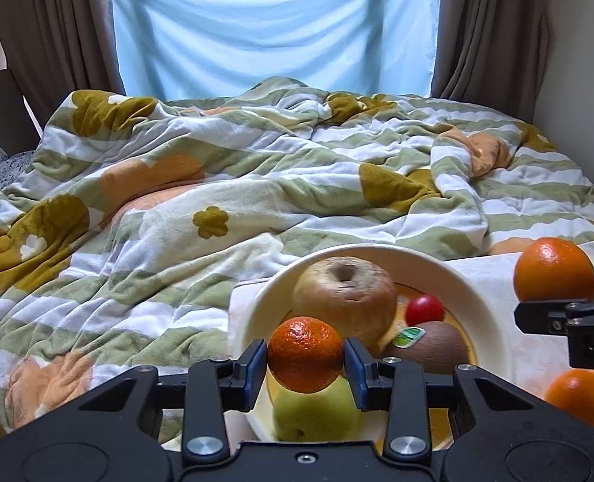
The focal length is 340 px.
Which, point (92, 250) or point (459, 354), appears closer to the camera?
point (459, 354)

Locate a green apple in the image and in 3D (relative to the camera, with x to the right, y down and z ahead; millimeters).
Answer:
(314, 413), at (9, 90, 164)

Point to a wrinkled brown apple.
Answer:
(344, 294)

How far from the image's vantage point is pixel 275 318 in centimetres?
24.9

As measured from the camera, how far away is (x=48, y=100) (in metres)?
1.000

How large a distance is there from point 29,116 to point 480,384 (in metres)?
1.588

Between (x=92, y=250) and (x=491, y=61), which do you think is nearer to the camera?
(x=92, y=250)

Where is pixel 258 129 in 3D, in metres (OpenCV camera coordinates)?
(-0.093, -0.269, 0.796)

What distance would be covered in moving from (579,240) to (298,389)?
0.678m

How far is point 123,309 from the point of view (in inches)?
19.97

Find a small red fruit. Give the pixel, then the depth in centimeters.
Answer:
(426, 309), 23.7 centimeters

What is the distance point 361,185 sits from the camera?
651 millimetres

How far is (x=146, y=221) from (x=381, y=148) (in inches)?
22.74

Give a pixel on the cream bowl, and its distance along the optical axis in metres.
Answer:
(481, 296), 0.237 metres

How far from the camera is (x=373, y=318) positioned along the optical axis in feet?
0.667

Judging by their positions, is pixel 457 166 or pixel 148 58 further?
pixel 148 58

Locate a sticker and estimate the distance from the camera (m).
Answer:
(409,337), 0.205 m

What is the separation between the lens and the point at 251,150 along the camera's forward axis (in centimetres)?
77.5

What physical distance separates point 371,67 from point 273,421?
1421 millimetres

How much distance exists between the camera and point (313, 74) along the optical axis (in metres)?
1.284

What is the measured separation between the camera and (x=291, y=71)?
1269 mm

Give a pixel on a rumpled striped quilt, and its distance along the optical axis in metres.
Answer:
(261, 185), 0.639 metres

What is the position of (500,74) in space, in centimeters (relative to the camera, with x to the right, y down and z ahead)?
(82.3, -71.0, 111.7)
